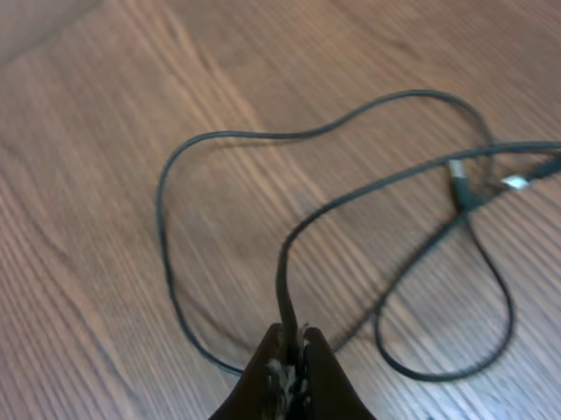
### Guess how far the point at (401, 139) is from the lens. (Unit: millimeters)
258 millimeters

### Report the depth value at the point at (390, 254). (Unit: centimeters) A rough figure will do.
24 centimeters

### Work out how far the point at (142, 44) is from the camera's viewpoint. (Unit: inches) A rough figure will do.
13 inches

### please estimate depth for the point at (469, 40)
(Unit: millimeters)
274 millimeters

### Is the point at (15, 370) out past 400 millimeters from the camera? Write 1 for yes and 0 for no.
0

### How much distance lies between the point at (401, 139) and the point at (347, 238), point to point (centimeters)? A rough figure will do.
8 centimeters

